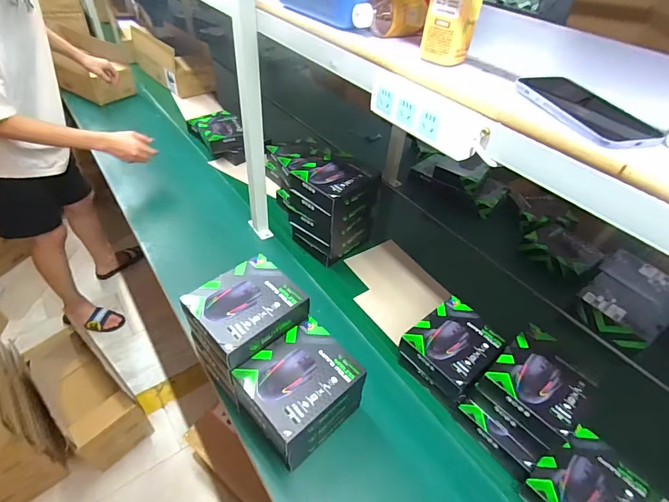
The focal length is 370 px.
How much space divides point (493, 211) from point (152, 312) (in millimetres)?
1482

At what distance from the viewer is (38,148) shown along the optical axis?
118.2cm

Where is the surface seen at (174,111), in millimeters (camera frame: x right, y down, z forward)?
(-692, -603, 1603)

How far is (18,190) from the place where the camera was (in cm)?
120.4

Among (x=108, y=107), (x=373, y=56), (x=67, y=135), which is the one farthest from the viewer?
(x=108, y=107)

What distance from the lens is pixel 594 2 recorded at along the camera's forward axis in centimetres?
140.2

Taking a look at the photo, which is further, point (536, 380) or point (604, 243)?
point (604, 243)

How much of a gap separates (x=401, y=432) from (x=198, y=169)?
1.12 meters

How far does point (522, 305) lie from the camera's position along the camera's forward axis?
1.09 metres

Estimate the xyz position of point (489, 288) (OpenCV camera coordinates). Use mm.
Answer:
(488, 117, 1168)

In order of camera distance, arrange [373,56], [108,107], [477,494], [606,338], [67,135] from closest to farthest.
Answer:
1. [373,56]
2. [477,494]
3. [606,338]
4. [67,135]
5. [108,107]

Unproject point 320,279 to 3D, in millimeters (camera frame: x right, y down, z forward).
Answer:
(-38, 79, 1027)

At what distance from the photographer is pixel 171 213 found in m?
1.15

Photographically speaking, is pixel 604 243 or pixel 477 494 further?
pixel 604 243

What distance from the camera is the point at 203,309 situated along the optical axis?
666 millimetres

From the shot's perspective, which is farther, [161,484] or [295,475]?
[161,484]

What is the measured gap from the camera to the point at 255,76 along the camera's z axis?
0.81m

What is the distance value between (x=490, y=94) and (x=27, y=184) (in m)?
1.42

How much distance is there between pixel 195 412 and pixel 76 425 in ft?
1.24

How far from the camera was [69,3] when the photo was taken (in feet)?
5.27

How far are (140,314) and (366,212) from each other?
123.0 cm

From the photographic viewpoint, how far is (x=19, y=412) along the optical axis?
1.09 metres

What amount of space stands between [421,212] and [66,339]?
54.70 inches
